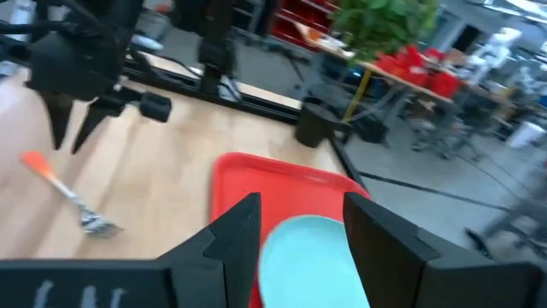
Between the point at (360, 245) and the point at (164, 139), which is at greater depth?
the point at (164, 139)
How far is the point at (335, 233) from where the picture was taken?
18.5 in
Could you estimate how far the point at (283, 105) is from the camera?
31.8 in
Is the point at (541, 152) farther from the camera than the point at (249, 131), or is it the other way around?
the point at (541, 152)
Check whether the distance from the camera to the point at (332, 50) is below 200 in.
yes
